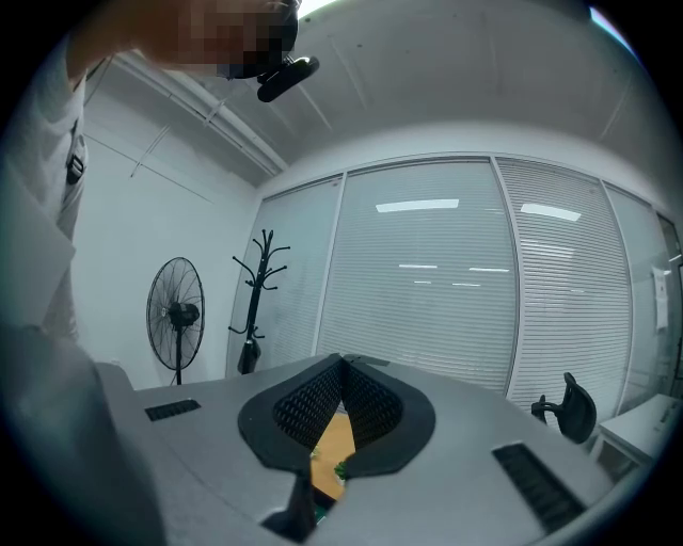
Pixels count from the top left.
Report the depth value at the point at column 453, row 260. Answer in cm.
About 71.9 cm.
How far back from the lens is the point at column 448, row 303? Answer in cm.
About 68.3 cm.
Estimate the distance that separates the point at column 448, row 303 and the point at column 410, row 332. Answer in cm.
About 23.3 cm.
How far away does the point at column 351, row 247 sit from the point where this was shot? Answer in cm.
About 100.3 cm.
Find the depth of the point at column 280, row 150. Answer in cm.
About 185.8 cm.
What's the range from the camera to the point at column 228, row 237? Answer in cm.
About 145.1 cm.
I'd like to know the distance between the point at column 228, row 237 and the point at column 280, row 150. Answer in cm.
About 142.3 cm.
Can you tell how far the point at column 410, row 332 is from the camera? Answer in cm.
About 73.3 cm.
